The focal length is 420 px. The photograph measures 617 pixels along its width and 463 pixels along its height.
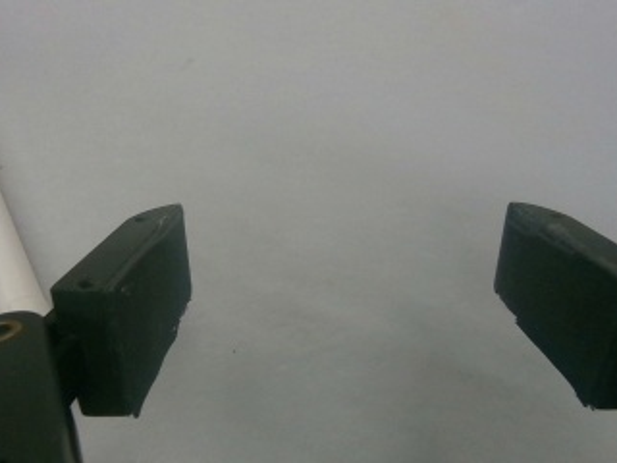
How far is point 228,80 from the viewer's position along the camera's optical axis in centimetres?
17.4

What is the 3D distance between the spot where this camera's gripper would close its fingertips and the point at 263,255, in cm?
3.2

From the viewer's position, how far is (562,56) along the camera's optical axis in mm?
183

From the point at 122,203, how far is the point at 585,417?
0.496 ft

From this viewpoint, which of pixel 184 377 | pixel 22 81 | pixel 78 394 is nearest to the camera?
pixel 78 394

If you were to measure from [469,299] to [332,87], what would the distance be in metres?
0.100

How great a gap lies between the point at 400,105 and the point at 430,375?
0.342 feet

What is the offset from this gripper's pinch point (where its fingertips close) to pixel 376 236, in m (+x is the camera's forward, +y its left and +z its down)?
(0.024, -0.012, -0.005)

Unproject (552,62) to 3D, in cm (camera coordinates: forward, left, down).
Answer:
(18.1, -10.7, -7.4)

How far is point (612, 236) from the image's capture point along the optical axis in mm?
137

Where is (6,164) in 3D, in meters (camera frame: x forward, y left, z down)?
(0.149, 0.107, -0.024)

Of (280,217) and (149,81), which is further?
(149,81)

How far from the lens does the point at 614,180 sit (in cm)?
14.9

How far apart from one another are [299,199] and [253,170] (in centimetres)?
2.1

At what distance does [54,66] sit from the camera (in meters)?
0.176

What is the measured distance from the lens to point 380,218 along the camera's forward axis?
0.459ft

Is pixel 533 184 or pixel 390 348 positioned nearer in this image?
pixel 390 348

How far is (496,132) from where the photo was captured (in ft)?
0.525

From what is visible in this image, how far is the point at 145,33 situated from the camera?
18.8cm

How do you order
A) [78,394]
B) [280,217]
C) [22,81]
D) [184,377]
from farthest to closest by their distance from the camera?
[22,81] > [280,217] > [184,377] > [78,394]

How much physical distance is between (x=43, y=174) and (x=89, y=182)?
0.056 feet

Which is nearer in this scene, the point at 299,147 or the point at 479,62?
the point at 299,147

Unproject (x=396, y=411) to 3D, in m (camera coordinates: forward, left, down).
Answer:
(0.109, -0.023, 0.047)

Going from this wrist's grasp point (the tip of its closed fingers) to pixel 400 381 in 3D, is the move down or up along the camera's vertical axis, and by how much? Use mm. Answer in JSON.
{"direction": "down", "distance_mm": 34}

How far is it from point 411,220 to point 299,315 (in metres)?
0.049

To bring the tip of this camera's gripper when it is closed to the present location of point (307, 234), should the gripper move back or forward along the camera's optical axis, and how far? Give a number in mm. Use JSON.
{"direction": "forward", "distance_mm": 24}

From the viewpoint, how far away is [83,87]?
0.557 feet
